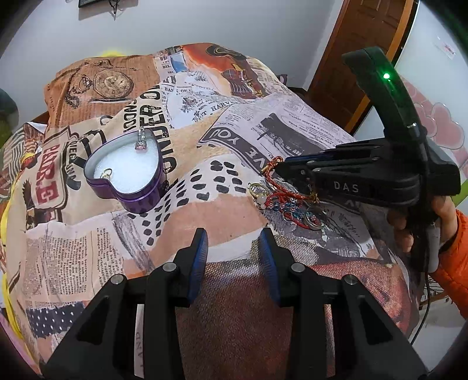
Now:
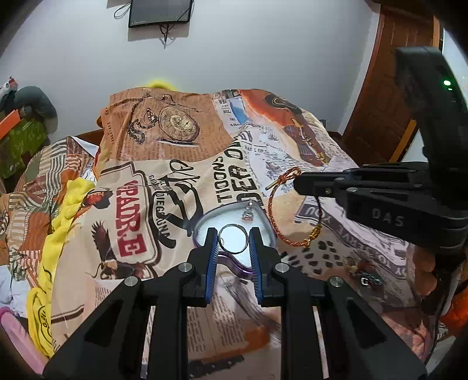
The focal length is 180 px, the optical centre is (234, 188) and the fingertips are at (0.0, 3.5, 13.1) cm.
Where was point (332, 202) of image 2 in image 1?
[248, 124]
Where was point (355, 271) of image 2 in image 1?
[266, 202]
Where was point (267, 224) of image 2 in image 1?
[155, 149]
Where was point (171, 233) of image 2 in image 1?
[77, 175]
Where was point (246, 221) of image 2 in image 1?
[139, 151]
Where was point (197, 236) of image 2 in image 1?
[93, 172]
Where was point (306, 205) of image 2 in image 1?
[212, 129]
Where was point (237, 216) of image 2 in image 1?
[132, 148]
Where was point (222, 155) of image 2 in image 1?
[137, 98]
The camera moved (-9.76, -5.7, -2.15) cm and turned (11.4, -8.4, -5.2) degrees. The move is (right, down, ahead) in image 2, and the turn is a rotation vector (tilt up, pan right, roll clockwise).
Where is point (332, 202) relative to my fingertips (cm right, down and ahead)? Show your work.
Match in image 1: (248, 124)
Lens distortion: too large to triangulate
Depth by eye ≈ 25.1 cm
Right of the camera ≈ 15.2 cm
Down from the camera ≈ 2.3 cm
Offset = (right, down, depth) - fingertips = (15.2, 2.3, 25.1) - (0.0, 3.5, 13.1) = (15.2, -1.2, 12.0) cm
Between the fingers? no
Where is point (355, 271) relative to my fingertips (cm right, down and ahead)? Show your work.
Match in image 1: (266, 202)
Lens distortion: too large to triangulate
Depth by eye ≈ 16.3 cm
Right of the camera ≈ 14.5 cm
Down from the camera ≈ 10.1 cm
Offset = (right, down, depth) - fingertips = (14.5, 10.1, 16.3) - (0.0, 3.5, 13.1) = (14.5, 6.6, 3.2) cm
Between the fingers? no
